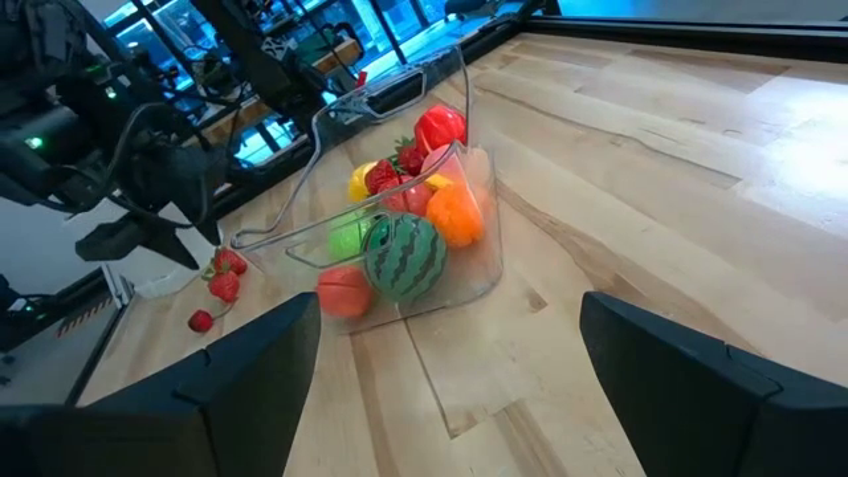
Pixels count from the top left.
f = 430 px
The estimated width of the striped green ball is 54 millimeters.
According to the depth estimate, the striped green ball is 287 millimeters from the camera.
